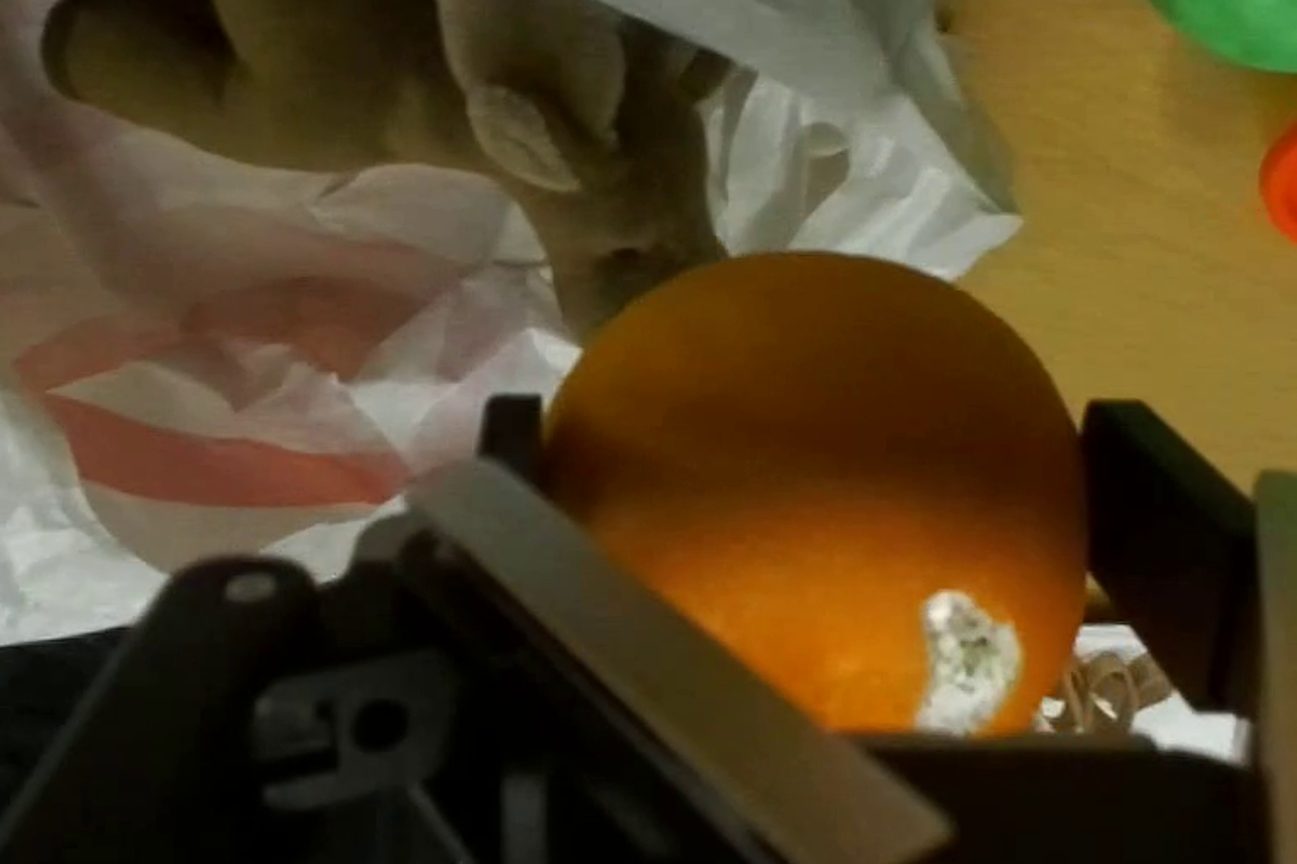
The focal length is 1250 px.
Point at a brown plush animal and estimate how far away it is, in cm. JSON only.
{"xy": [365, 44], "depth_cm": 28.0}
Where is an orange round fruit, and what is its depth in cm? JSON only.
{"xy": [810, 435], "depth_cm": 13.5}
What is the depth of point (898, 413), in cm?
13.7
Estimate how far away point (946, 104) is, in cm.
25.3
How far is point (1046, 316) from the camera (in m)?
0.428
